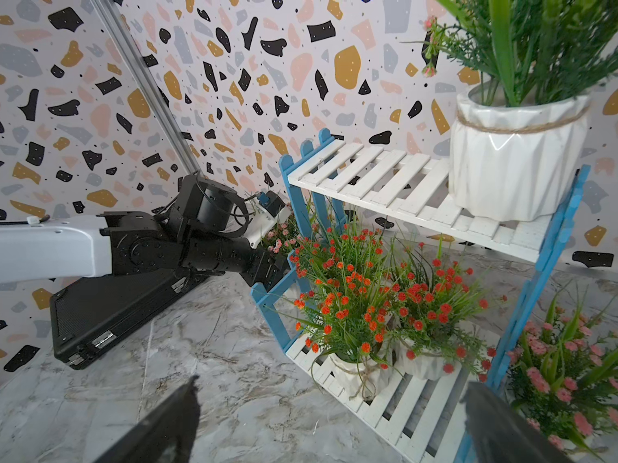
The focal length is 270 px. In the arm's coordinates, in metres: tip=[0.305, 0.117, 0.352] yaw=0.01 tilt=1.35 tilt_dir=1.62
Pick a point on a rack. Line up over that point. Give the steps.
Rack: pixel (370, 177)
Where the gripper would land: below the picture
Gap right in the picture: about 0.030 m
Gap up in the picture: about 0.239 m
Picture right, in the arm's axes = (cos(yaw), sin(yaw)) = (cos(0.01), sin(0.01)) = (1.000, 0.010)
Picture up, in the arm's axes = (-sin(yaw), cos(yaw)) = (-0.010, 1.000)
Move = gap right * picture right + gap up * picture up = 0.030 * (1.000, 0.010) + 0.239 * (-0.010, 1.000) = (0.028, 0.239) m
Target = tip + move = (0.305, 0.117) + (0.028, 0.239) = (0.333, 0.356) m
Length of the move = sqrt(0.028^2 + 0.239^2) = 0.241 m
Lined up before moving (within 0.02 m)? 0.241 >= 0.02, so no
